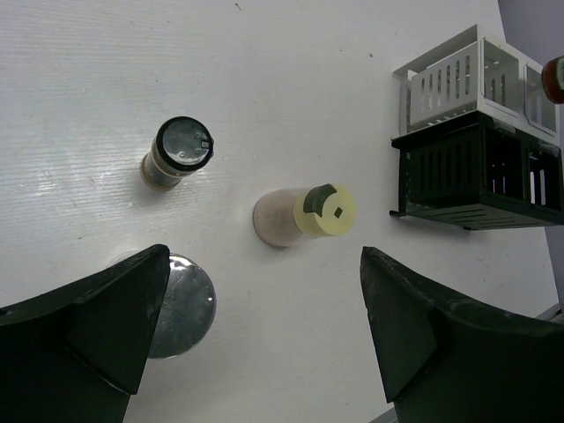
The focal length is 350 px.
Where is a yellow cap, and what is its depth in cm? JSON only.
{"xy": [326, 209], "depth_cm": 30.1}
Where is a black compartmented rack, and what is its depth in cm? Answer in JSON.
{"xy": [474, 174], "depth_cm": 38.5}
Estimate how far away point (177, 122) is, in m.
0.249
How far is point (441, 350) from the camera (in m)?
0.076
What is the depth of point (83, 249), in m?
0.304
